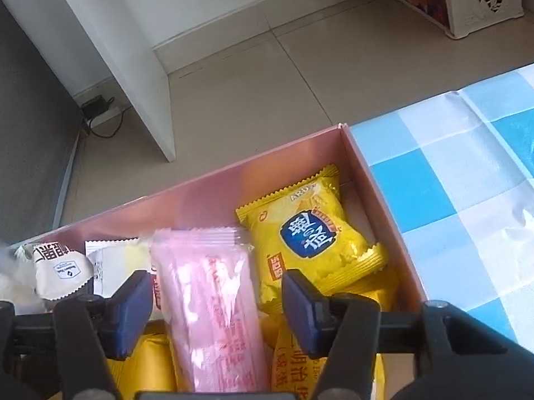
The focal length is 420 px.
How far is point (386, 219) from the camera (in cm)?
16.8
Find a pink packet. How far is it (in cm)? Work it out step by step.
Location: (214, 305)
Endpoints: (165, 318), (256, 304)
Size in pixels = √((256 − 165)² + (318 − 304)²) = 92 px
Actual size ≈ 4.0 cm
Distance from the camera = focal length × actual size / size in pixels = 420 × 4.0 / 92 = 18.3 cm
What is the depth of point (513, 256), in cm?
17.0
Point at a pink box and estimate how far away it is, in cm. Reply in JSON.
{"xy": [373, 201], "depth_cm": 18.6}
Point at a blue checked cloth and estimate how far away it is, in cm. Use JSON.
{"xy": [527, 205], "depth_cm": 18.3}
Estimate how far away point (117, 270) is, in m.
0.238
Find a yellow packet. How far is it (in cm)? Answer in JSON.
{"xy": [309, 239], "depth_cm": 19.1}
